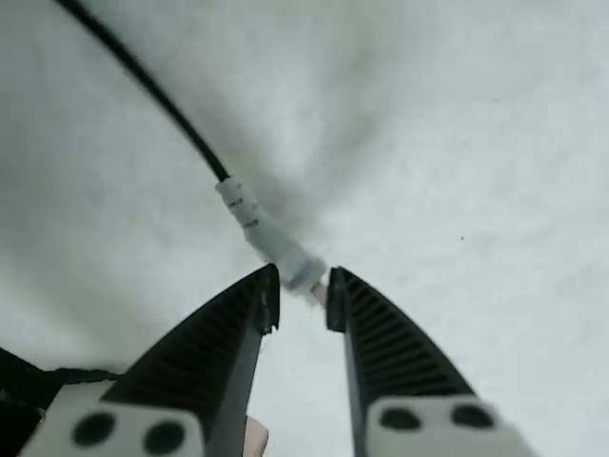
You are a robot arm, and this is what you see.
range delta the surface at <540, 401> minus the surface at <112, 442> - 10.9 centimeters
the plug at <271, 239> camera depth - 12.6 centimeters
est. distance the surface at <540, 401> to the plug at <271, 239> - 13.7 centimeters
